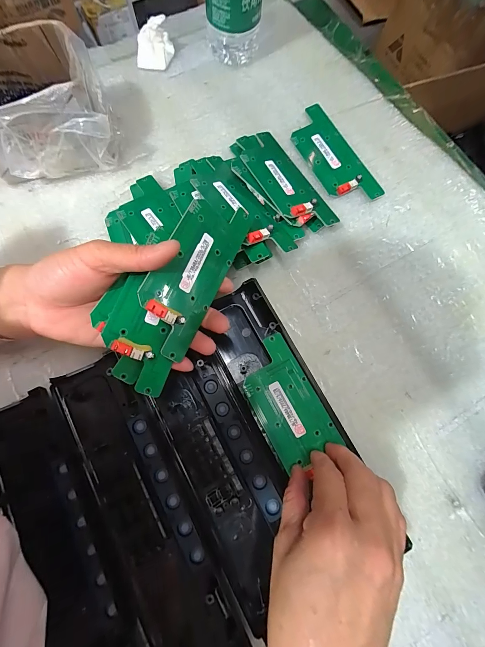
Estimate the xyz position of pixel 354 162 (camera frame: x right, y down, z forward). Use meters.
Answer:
(0.125, -0.180, 0.324)

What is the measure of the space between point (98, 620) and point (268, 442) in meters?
0.180

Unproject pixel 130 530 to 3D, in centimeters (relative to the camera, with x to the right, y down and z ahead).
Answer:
(-8.9, 16.4, 23.0)

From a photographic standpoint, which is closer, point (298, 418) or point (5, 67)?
point (298, 418)

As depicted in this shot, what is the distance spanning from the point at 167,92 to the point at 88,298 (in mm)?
293

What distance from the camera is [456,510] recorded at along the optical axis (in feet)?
0.799

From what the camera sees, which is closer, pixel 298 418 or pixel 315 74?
pixel 298 418

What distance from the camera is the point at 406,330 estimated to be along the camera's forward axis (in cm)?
28.2

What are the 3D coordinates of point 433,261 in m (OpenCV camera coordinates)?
(0.199, -0.065, 0.301)

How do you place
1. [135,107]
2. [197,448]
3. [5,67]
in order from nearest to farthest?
[197,448]
[5,67]
[135,107]

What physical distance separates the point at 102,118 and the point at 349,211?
25.9 centimetres

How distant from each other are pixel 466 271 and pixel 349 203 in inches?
5.46

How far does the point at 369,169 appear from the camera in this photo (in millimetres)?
329

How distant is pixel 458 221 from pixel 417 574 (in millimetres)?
335

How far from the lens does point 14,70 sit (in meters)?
0.285

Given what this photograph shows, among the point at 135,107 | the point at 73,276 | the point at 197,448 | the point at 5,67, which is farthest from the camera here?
the point at 135,107

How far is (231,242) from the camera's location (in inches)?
9.57

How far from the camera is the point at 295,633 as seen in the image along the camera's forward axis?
0.147 metres

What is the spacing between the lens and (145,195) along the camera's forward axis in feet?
0.984

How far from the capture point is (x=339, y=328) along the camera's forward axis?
11.08 inches

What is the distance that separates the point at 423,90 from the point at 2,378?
1.027m

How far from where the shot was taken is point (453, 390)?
0.879 ft
